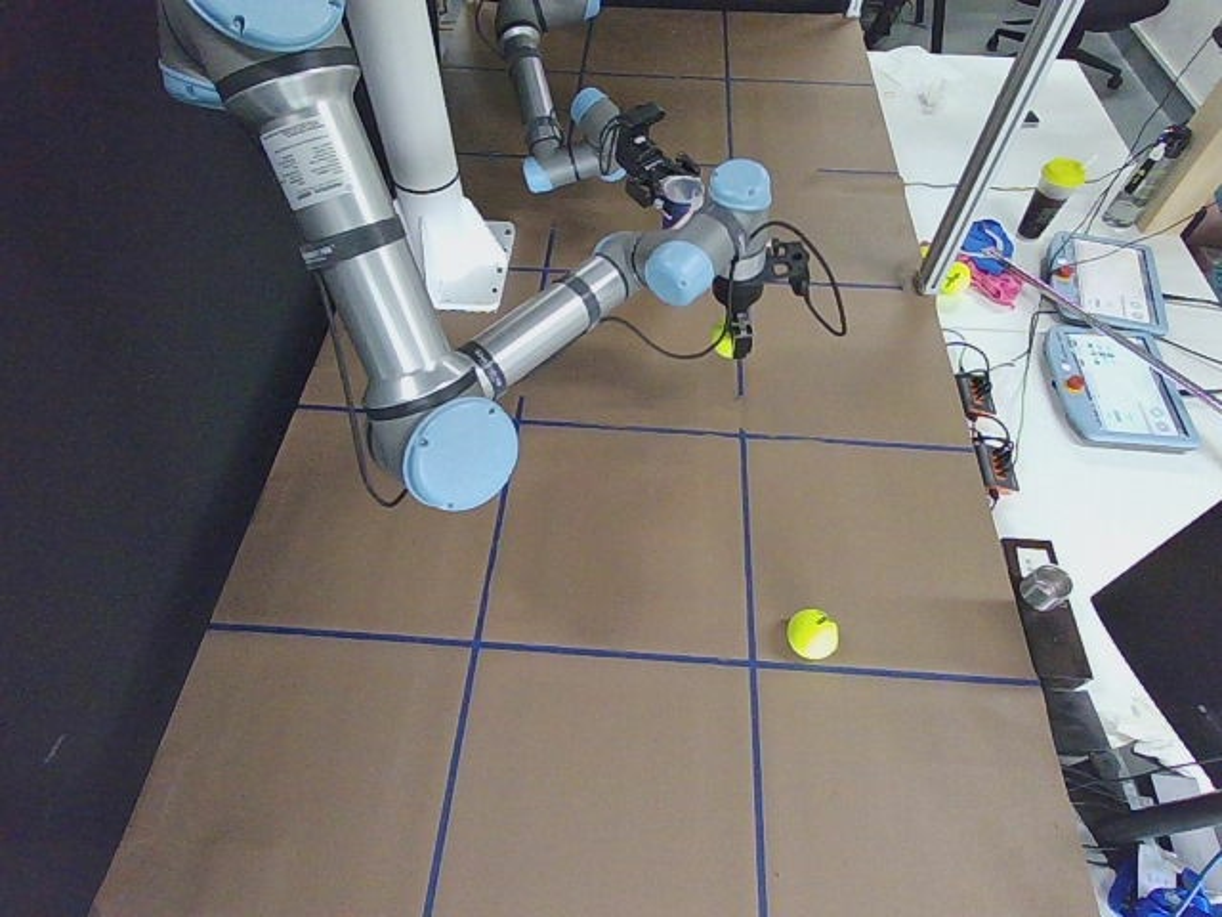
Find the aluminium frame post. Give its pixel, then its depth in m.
(938, 260), 1.363 m
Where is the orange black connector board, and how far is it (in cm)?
(993, 446), 129.7 cm
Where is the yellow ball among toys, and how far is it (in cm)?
(959, 277), 154.5 cm
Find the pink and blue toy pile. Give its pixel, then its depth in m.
(988, 245), 1.671 m
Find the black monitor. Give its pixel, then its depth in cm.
(1163, 616), 88.9 cm
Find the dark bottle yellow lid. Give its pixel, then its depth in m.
(1058, 176), 1.559 m
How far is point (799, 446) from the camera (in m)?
1.229
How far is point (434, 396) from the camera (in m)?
0.664
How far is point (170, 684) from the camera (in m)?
1.104
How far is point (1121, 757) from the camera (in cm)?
102.1
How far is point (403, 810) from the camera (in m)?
0.901
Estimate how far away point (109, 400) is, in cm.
90.8
